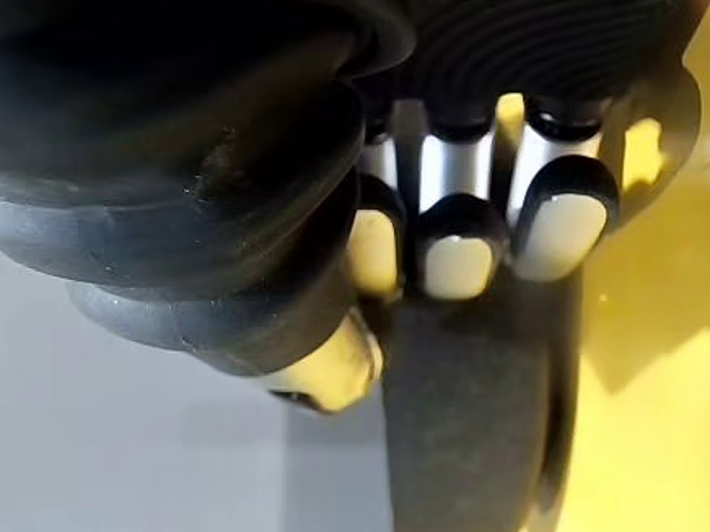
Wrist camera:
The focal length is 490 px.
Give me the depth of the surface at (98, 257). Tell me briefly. Seen from the camera, the surface at (98, 257) lies at a depth of 6.7 centimetres.
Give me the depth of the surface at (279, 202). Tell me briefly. Seen from the camera, the surface at (279, 202) lies at a depth of 6.5 centimetres.
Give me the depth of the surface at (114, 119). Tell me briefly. Seen from the camera, the surface at (114, 119) lies at a depth of 5.0 centimetres.
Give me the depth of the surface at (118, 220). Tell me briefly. Seen from the camera, the surface at (118, 220) lies at a depth of 6.4 centimetres.
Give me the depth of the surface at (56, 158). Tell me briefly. Seen from the camera, the surface at (56, 158) lies at a depth of 5.1 centimetres.
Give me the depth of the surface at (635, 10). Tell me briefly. Seen from the camera, the surface at (635, 10) lies at a depth of 7.6 centimetres.
